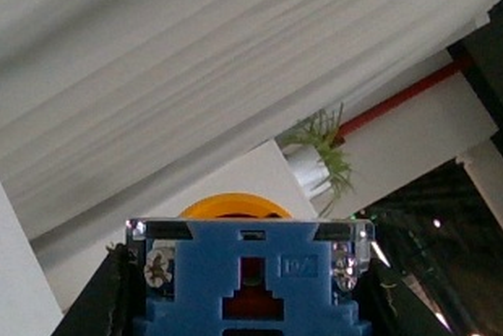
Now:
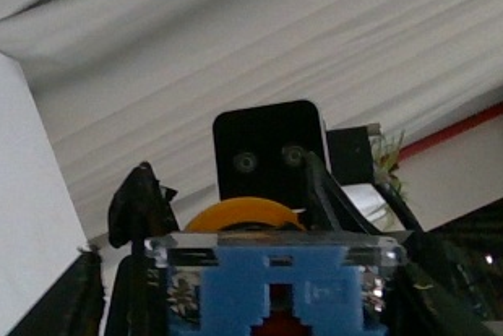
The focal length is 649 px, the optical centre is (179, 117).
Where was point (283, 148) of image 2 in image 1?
moved
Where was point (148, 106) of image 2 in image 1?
[80, 94]
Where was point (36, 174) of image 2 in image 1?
out of view
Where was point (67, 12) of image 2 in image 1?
out of view
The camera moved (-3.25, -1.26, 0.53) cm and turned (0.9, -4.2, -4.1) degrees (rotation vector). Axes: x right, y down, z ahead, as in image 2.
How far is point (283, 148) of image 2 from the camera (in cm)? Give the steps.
Match in image 1: it moved, so can't triangulate
Depth by eye ≈ 24.7 cm
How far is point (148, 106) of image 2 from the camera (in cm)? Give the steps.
Match in image 1: (80, 94)
Lens distortion: small
Corrected for the turn = (80, 94) rotated by (-0.9, 4.2, 4.1) degrees = (130, 99)
Parallax in x = 130 - 148 = -18 px
Pixels from centre = 130 - 179 = -49 px
Depth = (focal length · move right - pixels from centre · move ahead) / parallax = (649 · (-3.25) - (-49) · 0.53) / (-18) = (-2109.25 - (-25.97)) / (-18) = -2083.28 / (-18) = 115.7 cm
